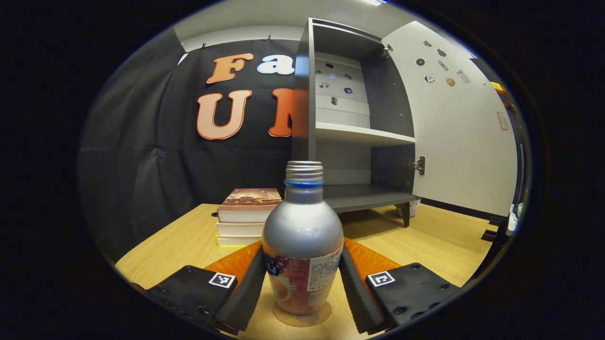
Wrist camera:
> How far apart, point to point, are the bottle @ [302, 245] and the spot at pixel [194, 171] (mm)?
About 824 millimeters.
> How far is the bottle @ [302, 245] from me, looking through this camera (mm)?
About 85 millimeters.
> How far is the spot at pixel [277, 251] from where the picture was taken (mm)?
About 88 millimeters.
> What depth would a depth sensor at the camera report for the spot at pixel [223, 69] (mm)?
About 605 millimeters.
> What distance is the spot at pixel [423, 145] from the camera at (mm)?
About 331 millimeters.
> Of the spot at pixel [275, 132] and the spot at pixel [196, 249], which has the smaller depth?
The spot at pixel [196, 249].
